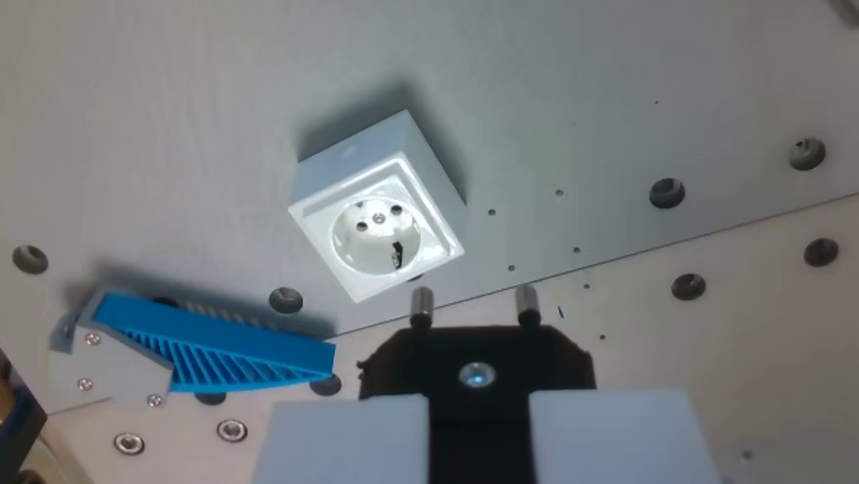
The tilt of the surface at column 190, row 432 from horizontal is 0°.
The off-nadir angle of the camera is 33°.
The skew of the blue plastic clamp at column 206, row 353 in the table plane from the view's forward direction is 75°.
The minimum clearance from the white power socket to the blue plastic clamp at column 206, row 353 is 6.3 centimeters.
